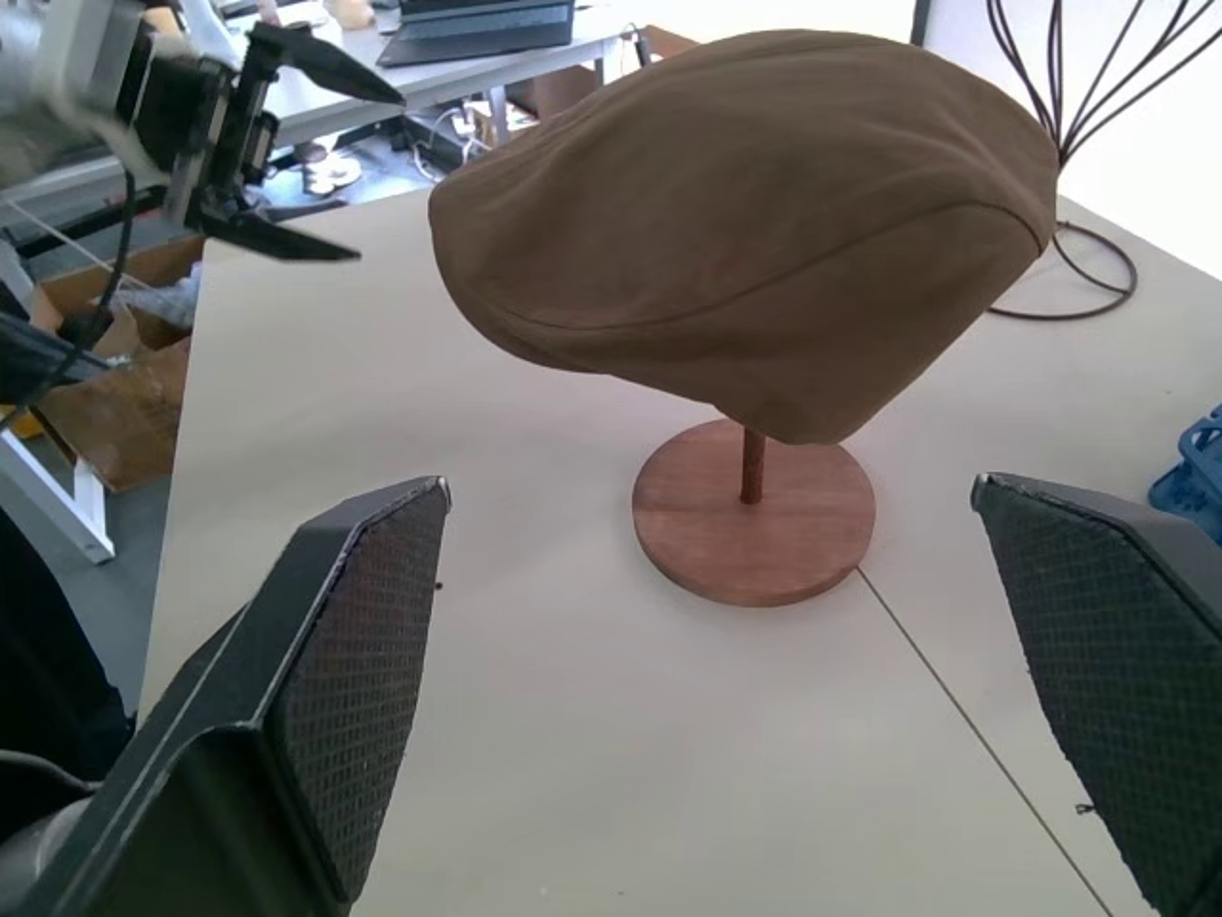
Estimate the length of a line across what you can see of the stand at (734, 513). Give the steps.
Actual size ≈ 14.0 cm
Edge pixels: (635, 490), (867, 545)
Size in the image = √((867 − 635)² + (545 − 490)²) = 238 px
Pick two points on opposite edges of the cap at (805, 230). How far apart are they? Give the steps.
Actual size ≈ 20.4 cm
Edge pixels: (516, 139), (1004, 293)
Size in the image = √((1004 − 516)² + (293 − 139)²) = 512 px
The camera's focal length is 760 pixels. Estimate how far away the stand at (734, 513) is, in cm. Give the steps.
Depth = focal length × actual size / size in the image = 760 × 14.0 / 238 = 44.7 cm
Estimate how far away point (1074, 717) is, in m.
0.082
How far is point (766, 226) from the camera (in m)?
0.255
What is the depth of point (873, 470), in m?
0.480
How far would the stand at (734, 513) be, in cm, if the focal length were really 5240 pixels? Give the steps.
Depth = focal length × actual size / size in the image = 5240 × 14.0 / 238 = 308.2 cm
